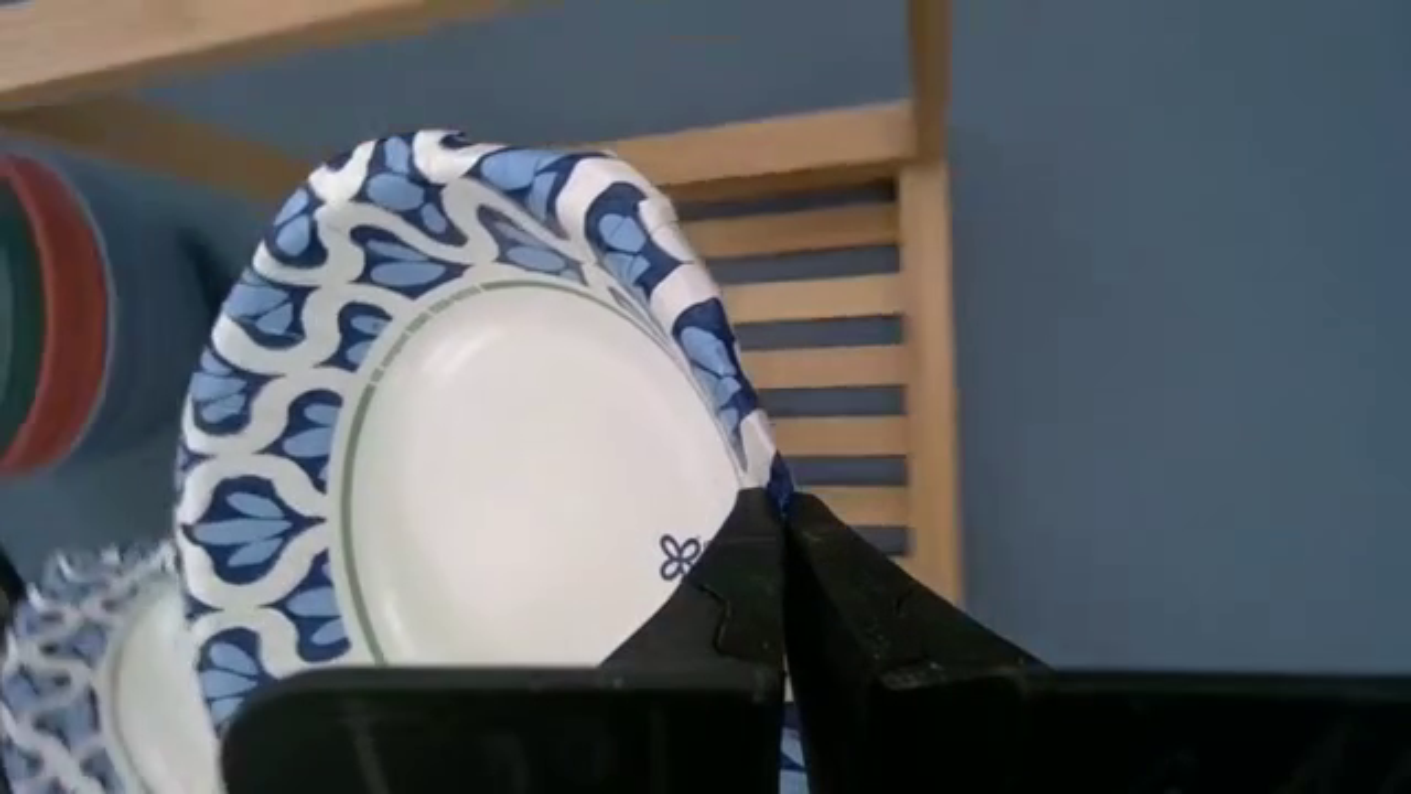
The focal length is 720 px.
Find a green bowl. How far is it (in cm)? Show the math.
Position in the image: (23, 316)
Edges: (23, 206), (23, 422)
Span in pixels = 422 − 206 = 216 px
True span ≈ 8.5 cm
Distance = focal length × true span ÷ span in pixels = 720 × 8.5 ÷ 216 = 28.3 cm
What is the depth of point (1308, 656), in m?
0.237
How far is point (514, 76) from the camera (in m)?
0.323
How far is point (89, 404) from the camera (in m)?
0.296
